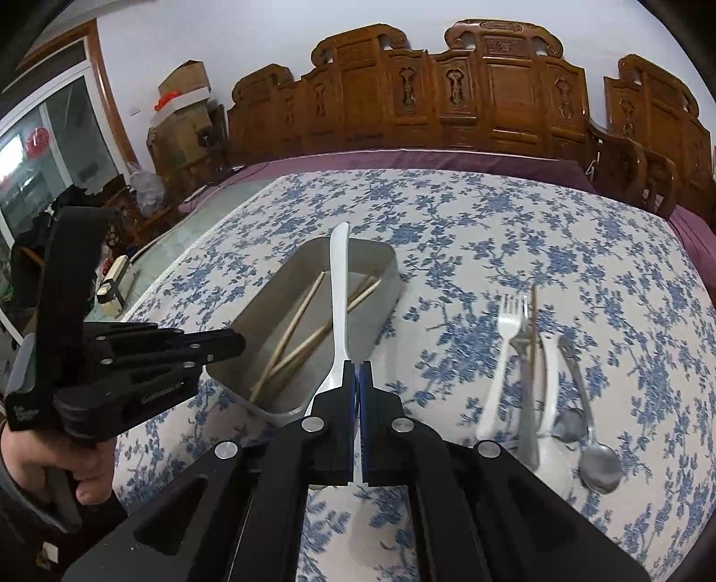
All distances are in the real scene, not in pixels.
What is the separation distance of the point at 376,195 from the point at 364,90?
971 mm

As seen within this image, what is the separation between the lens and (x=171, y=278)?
0.475 m

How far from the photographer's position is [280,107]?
1.283m

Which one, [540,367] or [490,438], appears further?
[540,367]

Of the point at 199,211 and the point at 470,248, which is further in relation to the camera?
the point at 199,211

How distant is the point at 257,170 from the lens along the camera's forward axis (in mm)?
1394

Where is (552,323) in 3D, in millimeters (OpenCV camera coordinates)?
(204, 23, 234)

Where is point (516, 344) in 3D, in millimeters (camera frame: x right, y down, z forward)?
(152, 41, 230)

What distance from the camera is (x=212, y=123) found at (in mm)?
1554

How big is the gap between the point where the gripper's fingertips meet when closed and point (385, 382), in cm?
11.7

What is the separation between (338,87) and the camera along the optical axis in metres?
1.085

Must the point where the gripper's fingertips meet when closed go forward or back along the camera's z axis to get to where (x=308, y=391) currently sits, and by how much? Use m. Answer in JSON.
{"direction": "forward", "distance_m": 0.116}

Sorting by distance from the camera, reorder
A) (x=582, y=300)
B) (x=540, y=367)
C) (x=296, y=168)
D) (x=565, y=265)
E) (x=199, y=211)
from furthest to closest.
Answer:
(x=296, y=168) > (x=199, y=211) > (x=565, y=265) > (x=582, y=300) > (x=540, y=367)

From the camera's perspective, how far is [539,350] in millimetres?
219

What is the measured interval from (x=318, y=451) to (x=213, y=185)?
5.782ft

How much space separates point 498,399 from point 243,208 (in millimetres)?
675

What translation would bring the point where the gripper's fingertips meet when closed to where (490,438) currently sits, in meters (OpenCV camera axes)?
(0.104, 0.071, 0.049)

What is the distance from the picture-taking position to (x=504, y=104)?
79.5 centimetres

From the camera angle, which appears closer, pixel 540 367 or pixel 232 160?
pixel 540 367

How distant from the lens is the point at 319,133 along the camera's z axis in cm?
127.4

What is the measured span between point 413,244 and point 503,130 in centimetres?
95.6

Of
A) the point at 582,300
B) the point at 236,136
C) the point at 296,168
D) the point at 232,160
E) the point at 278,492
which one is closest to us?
the point at 278,492

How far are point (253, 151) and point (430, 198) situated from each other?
157.9 centimetres

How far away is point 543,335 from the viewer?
0.717 ft

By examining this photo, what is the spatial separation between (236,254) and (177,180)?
152.9cm

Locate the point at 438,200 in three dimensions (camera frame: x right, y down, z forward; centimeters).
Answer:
(14.5, -18.1, 45.2)

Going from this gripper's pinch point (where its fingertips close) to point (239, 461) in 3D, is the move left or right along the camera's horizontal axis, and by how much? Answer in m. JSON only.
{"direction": "left", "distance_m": 0.033}
